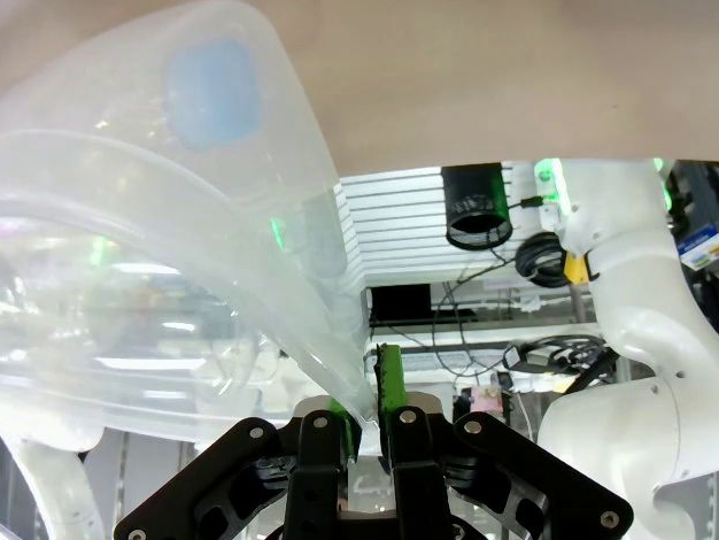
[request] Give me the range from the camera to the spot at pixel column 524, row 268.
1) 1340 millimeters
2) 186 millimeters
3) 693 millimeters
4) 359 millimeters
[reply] 3) 693 millimeters
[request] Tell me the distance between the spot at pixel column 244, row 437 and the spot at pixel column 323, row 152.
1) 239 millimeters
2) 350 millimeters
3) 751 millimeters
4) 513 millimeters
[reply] 1) 239 millimeters
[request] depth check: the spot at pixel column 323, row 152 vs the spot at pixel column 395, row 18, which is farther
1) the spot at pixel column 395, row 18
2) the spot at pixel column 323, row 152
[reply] 2) the spot at pixel column 323, row 152
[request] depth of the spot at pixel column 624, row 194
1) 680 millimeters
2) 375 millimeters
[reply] 2) 375 millimeters
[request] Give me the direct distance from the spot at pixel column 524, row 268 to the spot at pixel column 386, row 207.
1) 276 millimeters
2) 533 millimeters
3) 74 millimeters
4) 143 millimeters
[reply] 1) 276 millimeters
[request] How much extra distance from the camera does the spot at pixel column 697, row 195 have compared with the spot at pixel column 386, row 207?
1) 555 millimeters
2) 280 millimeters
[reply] 1) 555 millimeters
